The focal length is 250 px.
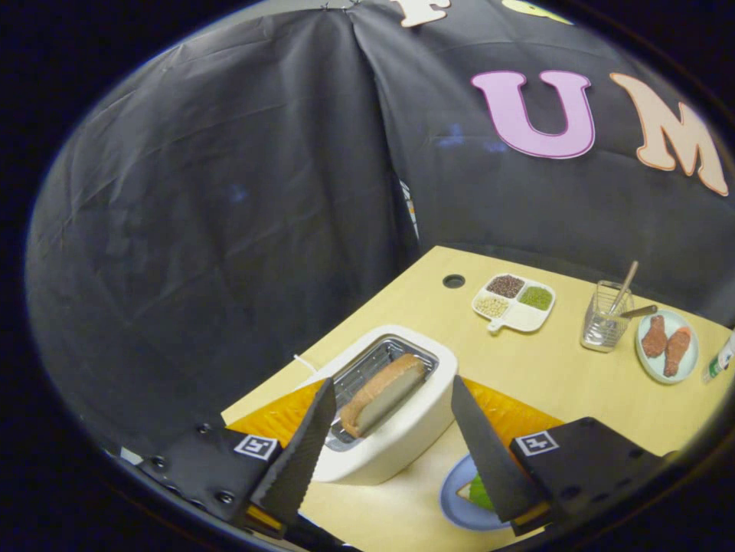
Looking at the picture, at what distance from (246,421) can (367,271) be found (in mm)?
783

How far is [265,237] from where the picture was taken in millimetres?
636

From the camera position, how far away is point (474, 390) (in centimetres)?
11.1

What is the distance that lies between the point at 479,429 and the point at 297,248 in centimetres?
68.6

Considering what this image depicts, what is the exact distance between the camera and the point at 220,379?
0.644m

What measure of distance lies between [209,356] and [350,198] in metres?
0.701

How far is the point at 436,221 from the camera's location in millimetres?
784

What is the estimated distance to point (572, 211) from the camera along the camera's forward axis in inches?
17.94

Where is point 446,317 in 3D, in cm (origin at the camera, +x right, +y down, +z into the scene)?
(16.0, 9.7, 48.7)

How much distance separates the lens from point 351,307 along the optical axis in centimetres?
86.6

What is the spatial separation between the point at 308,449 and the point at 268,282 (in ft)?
2.143

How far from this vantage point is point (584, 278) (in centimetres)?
50.9

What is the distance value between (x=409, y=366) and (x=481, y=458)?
4.22 inches

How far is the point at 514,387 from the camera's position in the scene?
0.306m

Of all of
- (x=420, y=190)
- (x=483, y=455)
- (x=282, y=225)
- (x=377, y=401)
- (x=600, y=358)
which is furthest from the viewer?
(x=420, y=190)

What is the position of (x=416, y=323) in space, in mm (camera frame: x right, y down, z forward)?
(100, 110, 497)

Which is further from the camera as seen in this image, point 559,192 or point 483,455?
point 559,192

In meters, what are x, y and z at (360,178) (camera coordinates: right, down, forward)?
(-0.028, -0.348, 0.730)

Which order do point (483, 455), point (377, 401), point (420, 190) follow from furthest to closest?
point (420, 190)
point (377, 401)
point (483, 455)

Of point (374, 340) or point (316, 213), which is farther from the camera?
point (316, 213)

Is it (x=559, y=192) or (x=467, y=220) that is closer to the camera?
(x=559, y=192)

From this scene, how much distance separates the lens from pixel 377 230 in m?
0.824

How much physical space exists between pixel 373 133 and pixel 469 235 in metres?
0.491
